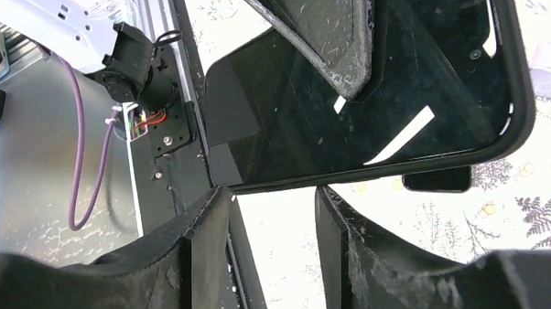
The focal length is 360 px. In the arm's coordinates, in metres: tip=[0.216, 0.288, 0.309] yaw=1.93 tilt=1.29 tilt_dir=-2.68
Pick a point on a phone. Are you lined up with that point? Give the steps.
Phone: pixel (455, 180)
Going straight down, the gripper lands at: (359, 261)
Offset right in the picture ≈ 0.112 m
Offset up in the picture ≈ 0.077 m
Picture right, in the arm's axes = (cos(yaw), sin(yaw)) = (cos(1.93), sin(1.93)) = (-0.352, 0.936)
Picture up, in the arm's axes = (-sin(yaw), cos(yaw)) = (-0.936, -0.352)
Move = offset right × picture right + offset up × picture up = 0.112 × (-0.352, 0.936) + 0.077 × (-0.936, -0.352) = (-0.111, 0.078) m
New position = tip + move = (0.216, 0.288) + (-0.111, 0.078) = (0.105, 0.366) m
Distance to move = √((-0.111)² + 0.078²) = 0.136 m
Lined up (within 0.02 m)? 0.136 ≥ 0.02, so no
